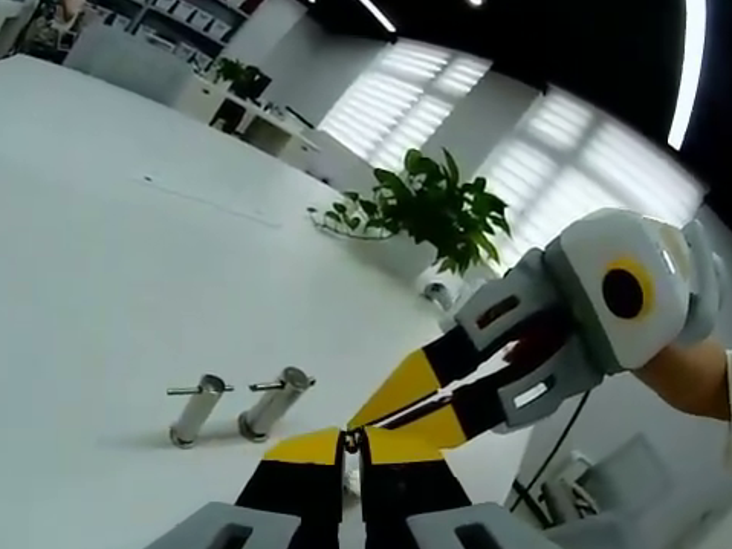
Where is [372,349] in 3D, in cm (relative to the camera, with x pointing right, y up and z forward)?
(0.9, -10.4, 44.0)

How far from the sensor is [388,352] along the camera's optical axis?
46.8 cm

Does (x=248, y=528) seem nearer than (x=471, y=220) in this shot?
Yes

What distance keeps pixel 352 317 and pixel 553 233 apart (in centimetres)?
230.0

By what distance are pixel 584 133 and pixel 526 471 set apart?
9.055 feet

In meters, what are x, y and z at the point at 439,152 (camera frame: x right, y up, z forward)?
(0.709, 1.170, 2.891)

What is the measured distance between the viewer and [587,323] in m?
0.130

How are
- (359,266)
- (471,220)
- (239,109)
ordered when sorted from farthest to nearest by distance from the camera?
(239,109)
(471,220)
(359,266)

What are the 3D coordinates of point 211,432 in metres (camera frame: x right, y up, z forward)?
(-0.103, -0.105, 0.181)

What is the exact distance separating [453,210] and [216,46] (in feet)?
16.559

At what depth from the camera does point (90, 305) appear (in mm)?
177

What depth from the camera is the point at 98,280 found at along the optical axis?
19.8 centimetres

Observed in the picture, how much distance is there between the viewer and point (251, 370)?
256 millimetres

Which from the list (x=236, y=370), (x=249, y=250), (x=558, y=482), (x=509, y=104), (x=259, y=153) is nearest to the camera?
(x=236, y=370)

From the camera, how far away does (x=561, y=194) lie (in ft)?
7.222

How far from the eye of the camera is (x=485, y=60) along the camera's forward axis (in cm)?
284.4

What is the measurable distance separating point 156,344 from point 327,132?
4.204 meters

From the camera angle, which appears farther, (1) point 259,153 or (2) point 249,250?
(1) point 259,153

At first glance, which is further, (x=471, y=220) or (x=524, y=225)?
(x=524, y=225)

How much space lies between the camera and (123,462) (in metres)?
0.118

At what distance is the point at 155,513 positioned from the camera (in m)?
0.108

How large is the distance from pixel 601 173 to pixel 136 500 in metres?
2.949

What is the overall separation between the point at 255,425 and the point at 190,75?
1061mm
